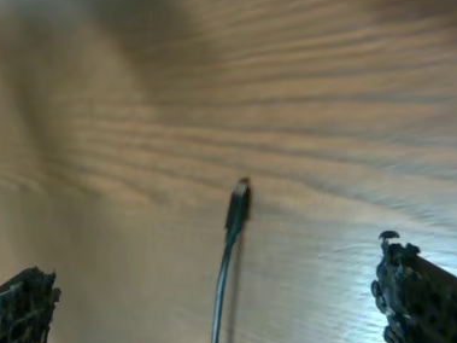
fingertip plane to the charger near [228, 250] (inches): 4.7
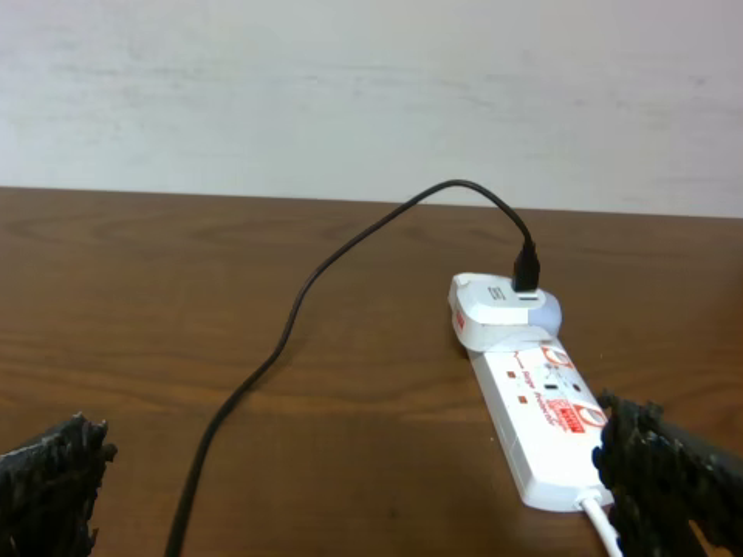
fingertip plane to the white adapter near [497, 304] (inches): 8.7
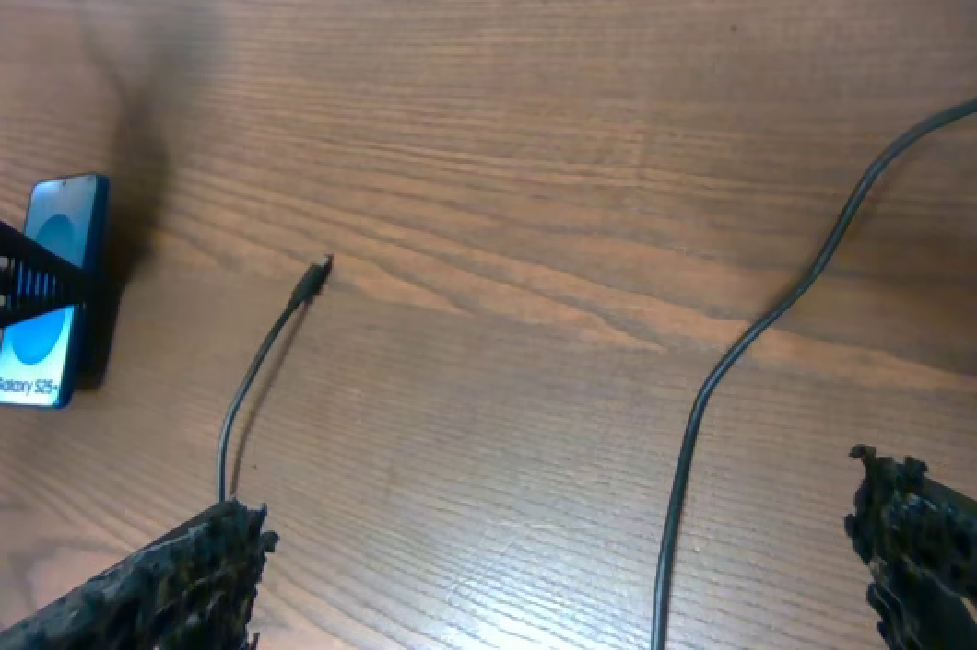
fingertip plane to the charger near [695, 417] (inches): 5.9
